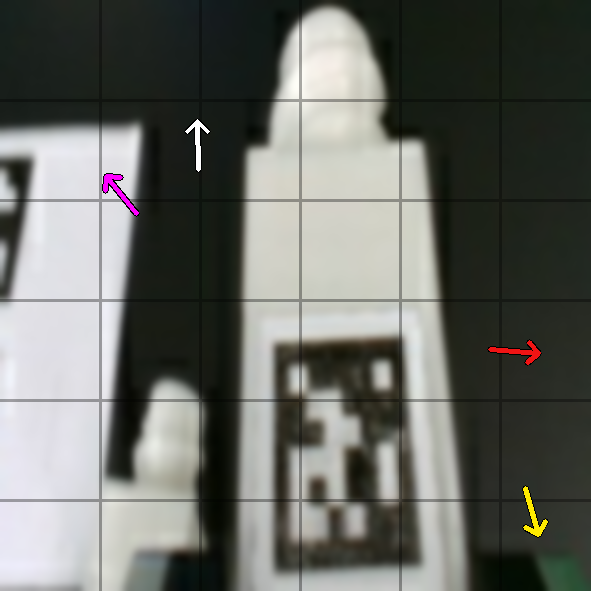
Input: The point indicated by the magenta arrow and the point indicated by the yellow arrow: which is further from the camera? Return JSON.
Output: {"estimate": "point indicated by the magenta arrow"}
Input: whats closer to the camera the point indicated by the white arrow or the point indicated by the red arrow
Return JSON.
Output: {"estimate": "point indicated by the red arrow"}
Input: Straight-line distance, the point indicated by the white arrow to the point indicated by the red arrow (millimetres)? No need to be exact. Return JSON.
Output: {"estimate_mm": 170}
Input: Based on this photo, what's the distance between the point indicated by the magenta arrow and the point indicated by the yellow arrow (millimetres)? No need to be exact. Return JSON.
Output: {"estimate_mm": 209}
